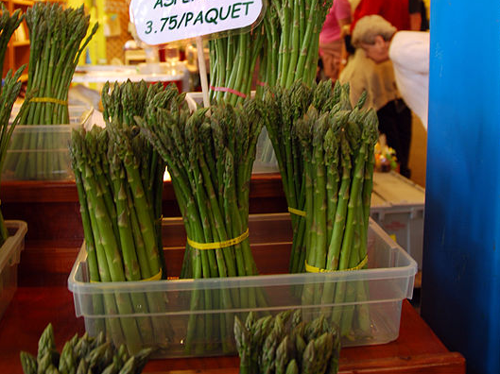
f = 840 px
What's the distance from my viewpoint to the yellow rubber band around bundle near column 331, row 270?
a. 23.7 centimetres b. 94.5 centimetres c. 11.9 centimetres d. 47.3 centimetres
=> b. 94.5 centimetres
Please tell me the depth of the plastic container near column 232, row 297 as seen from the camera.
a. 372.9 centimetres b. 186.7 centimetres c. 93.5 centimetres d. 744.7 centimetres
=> c. 93.5 centimetres
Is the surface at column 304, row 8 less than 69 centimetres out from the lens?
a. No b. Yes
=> a. No
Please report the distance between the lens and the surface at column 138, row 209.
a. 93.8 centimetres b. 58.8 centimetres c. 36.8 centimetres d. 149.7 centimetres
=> a. 93.8 centimetres
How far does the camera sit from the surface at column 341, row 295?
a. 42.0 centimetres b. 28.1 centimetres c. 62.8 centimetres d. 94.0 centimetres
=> d. 94.0 centimetres
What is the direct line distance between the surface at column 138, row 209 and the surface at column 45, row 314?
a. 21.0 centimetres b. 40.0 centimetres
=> a. 21.0 centimetres
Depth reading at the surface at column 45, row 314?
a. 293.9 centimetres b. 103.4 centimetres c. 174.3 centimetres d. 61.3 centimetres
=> b. 103.4 centimetres
